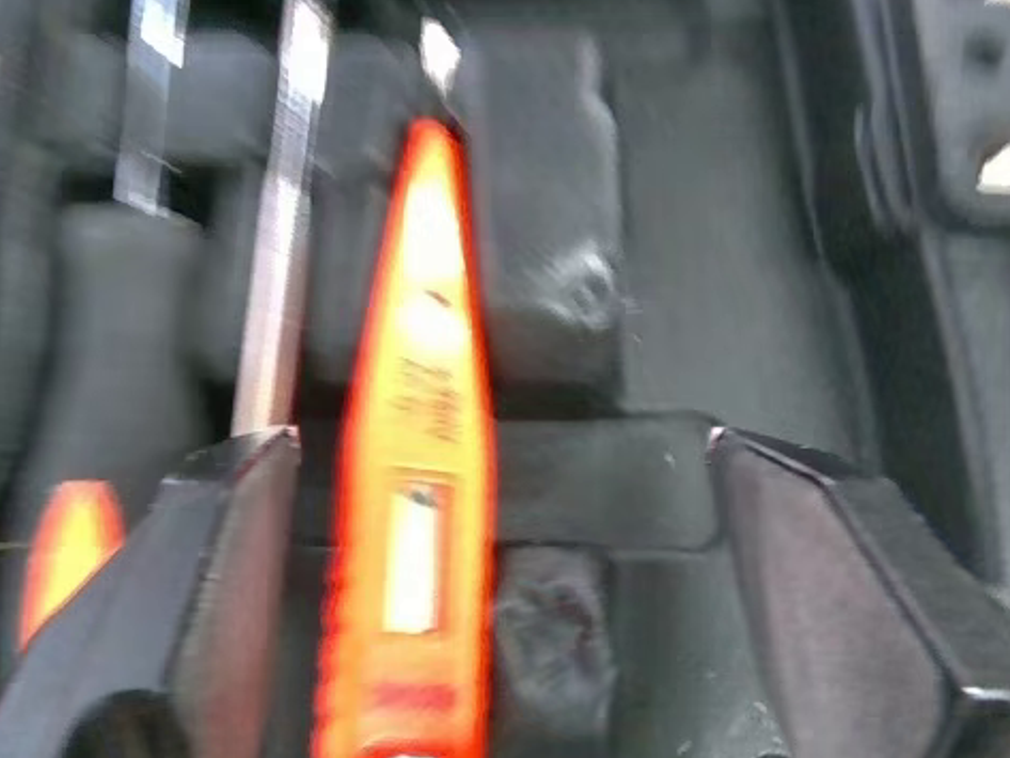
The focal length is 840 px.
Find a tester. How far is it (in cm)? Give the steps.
Location: (413, 539)
Opposite edges: (337, 507), (493, 513)
Span in the image = √((493 - 337)² + (513 - 507)²) = 156 px
Physical span ≈ 1.8 cm
Distance = focal length × physical span / span in the image = 840 × 1.8 / 156 = 9.7 cm
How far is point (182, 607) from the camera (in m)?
0.07
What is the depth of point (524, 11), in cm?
13.5
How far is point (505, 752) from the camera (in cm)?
9.4
